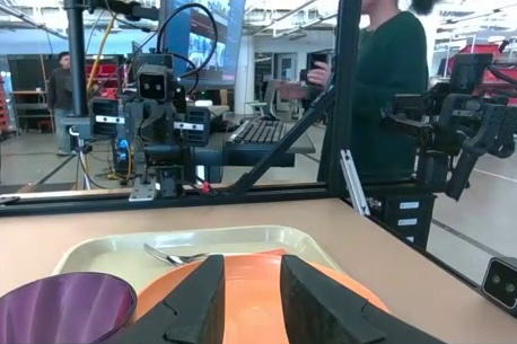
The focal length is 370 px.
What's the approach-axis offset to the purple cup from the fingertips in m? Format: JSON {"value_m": 0.109}
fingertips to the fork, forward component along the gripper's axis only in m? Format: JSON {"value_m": 0.375}
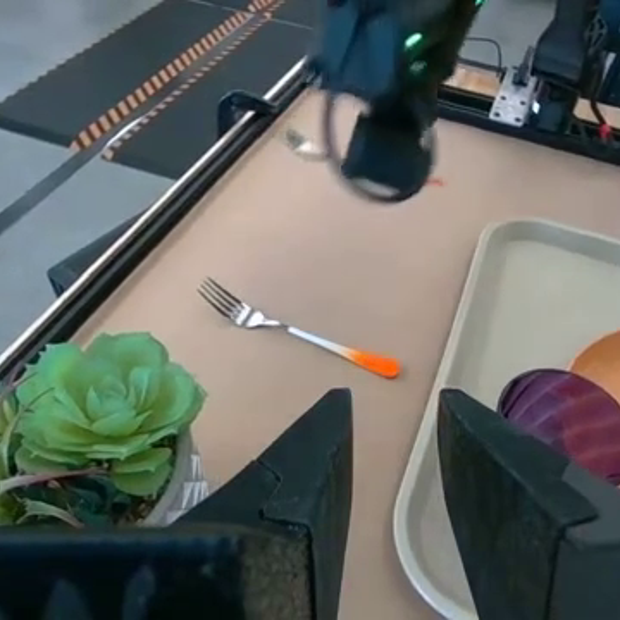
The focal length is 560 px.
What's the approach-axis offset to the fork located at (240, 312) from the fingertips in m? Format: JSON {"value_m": 0.415}
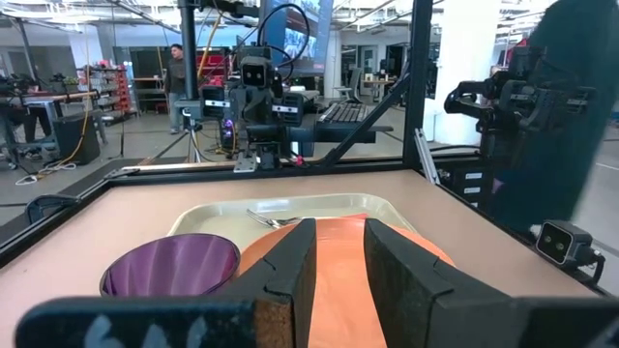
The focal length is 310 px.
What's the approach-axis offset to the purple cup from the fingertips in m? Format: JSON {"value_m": 0.109}
